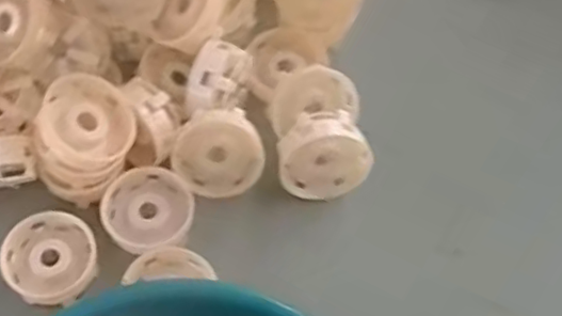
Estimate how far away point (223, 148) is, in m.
0.495
